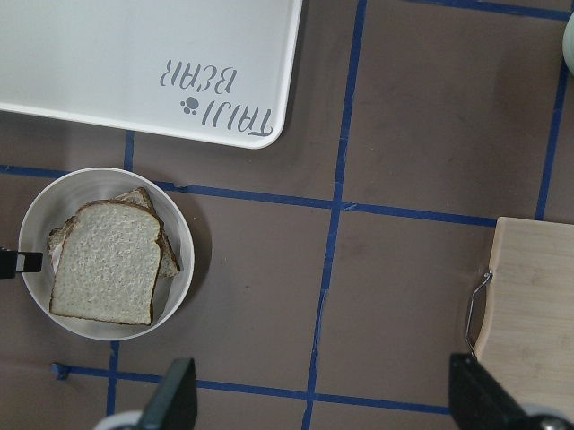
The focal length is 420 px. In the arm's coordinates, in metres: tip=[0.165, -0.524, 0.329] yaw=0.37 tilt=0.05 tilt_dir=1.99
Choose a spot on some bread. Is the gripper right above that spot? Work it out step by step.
Bread: at (110, 257)
Going straight down, the gripper lands at: (300, 248)
Gap right in the image ≈ -0.208 m
Gap up in the image ≈ -0.001 m
Image right, in the arm's axes = (cos(yaw), sin(yaw)) = (cos(0.37), sin(0.37)) = (0.932, 0.362)
Image up, in the arm's axes = (-sin(yaw), cos(yaw)) = (-0.362, 0.932)
Move = gap right · image right + gap up · image up = -0.208 · (0.932, 0.362) + (-0.001) · (-0.362, 0.932) = (-0.193, -0.076) m
Target = tip + move = (0.165, -0.524) + (-0.193, -0.076) = (-0.028, -0.600) m
Length of the move = √((-0.193)² + (-0.076)²) = 0.207 m
Lined up (within 0.02 m)? 0.207 ≥ 0.02, so no
